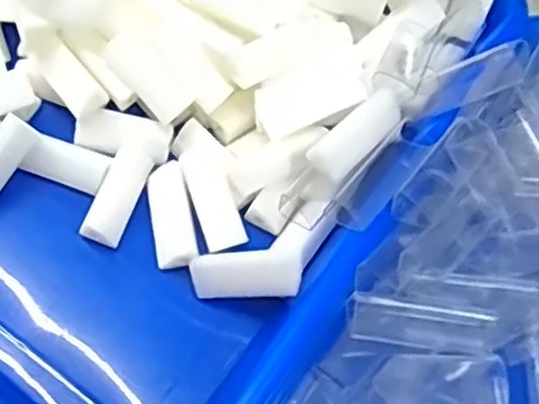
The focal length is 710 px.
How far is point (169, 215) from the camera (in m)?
0.314
